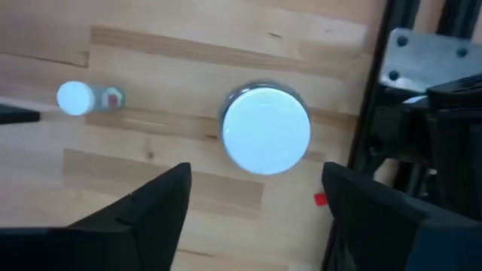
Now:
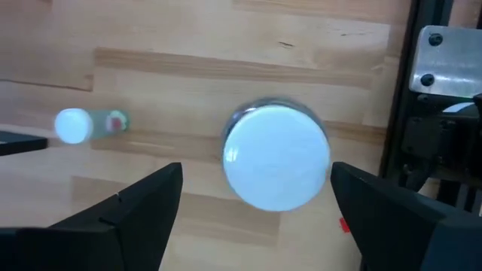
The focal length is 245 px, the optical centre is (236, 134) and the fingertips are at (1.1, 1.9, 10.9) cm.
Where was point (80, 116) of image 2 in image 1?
[84, 89]
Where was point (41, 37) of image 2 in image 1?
[37, 10]
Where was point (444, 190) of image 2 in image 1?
[402, 170]
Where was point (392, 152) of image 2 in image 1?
[361, 137]
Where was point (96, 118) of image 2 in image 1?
[95, 93]
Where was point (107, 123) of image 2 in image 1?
[103, 99]
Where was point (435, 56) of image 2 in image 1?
[401, 55]
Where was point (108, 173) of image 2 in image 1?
[100, 148]
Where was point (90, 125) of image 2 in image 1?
[92, 98]
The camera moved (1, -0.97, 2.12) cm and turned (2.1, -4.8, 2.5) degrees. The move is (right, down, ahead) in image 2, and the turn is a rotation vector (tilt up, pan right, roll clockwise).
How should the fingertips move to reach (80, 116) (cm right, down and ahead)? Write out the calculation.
Same point in image 1: (84, 89)
Lens distortion: small
Corrected for the turn = (84, 89) rotated by (-2.1, 4.8, -2.5) degrees = (110, 106)
Disparity in x = 110 - 80 = 30 px
Pixels from centre = 110 - 236 = -126 px
Depth = (focal length · move right - pixels from centre · move ahead) / disparity = (245 · 1 - (-126) · 2.12) / 30 = (245 - (-267.12)) / 30 = 512.12 / 30 = 17.1 cm
Right of the camera = (x - centre x) · depth / focal length = (80 - 236) · 17.1 / 245 = -10.9 cm
Down from the camera = (y - centre y) · depth / focal length = (116 - 134) · 17.1 / 245 = -1.3 cm
Offset = (right, down, depth) - fingertips = (-10.9, -1.3, 17.1) - (1.1, 1.9, 10.9) = (-12.0, -3.2, 6.2) cm
Is that point where the fingertips would close? no
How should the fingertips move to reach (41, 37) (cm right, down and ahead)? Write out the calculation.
Same point in image 1: (37, 10)
Lens distortion: small
Corrected for the turn = (37, 10) rotated by (-2.1, 4.8, -2.5) degrees = (67, 36)
Disparity in x = 67 - 41 = 26 px
Pixels from centre = 67 - 236 = -169 px
Depth = (focal length · move right - pixels from centre · move ahead) / disparity = (245 · 1 - (-169) · 2.12) / 26 = (245 - (-358.28)) / 26 = 603.28 / 26 = 23.2 cm
Right of the camera ≈ -18.8 cm
Down from the camera ≈ -9.3 cm
Offset = (right, down, depth) - fingertips = (-18.8, -9.3, 23.2) - (1.1, 1.9, 10.9) = (-19.9, -11.2, 12.3) cm
Is that point where the fingertips would close? no
